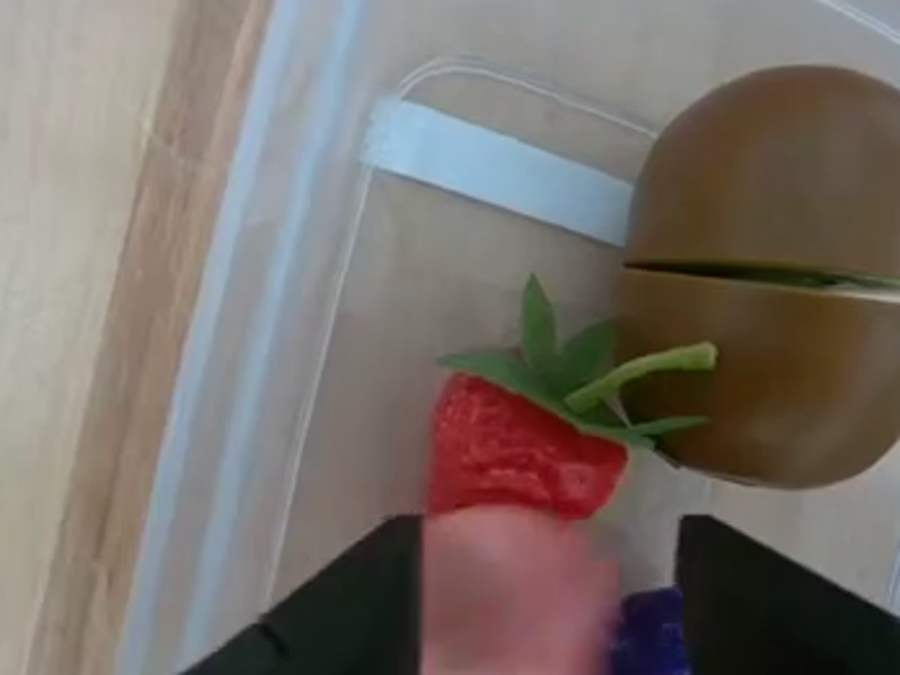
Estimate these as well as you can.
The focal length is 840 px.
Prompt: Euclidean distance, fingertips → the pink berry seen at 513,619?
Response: 1.4 cm

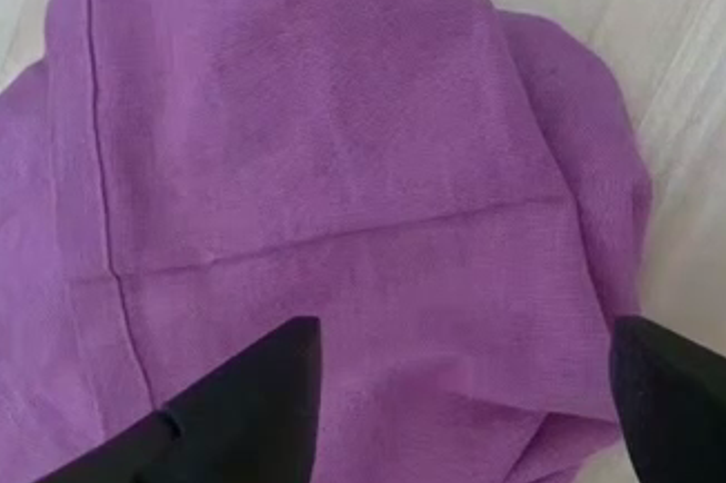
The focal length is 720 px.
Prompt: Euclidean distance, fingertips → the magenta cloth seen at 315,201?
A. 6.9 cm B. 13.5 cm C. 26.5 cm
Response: A

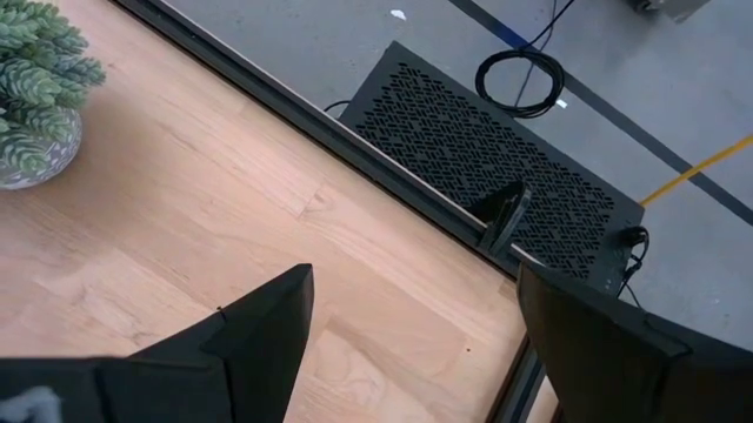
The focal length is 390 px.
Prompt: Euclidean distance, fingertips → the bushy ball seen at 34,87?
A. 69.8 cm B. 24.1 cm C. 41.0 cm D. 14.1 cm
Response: B

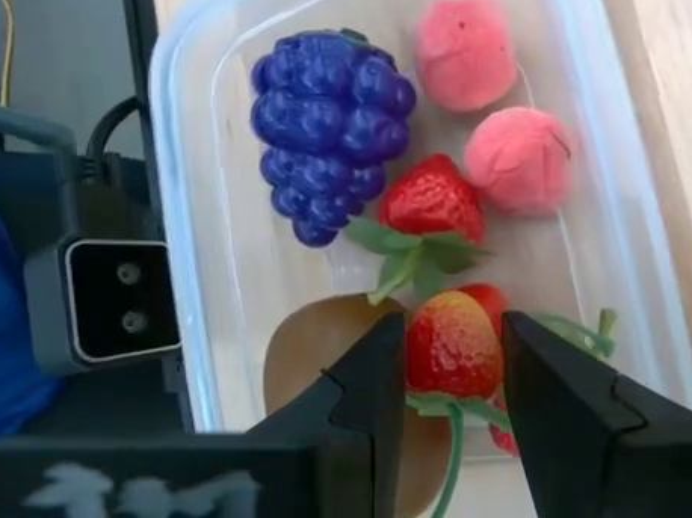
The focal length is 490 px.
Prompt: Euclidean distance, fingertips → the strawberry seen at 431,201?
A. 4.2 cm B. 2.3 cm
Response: A

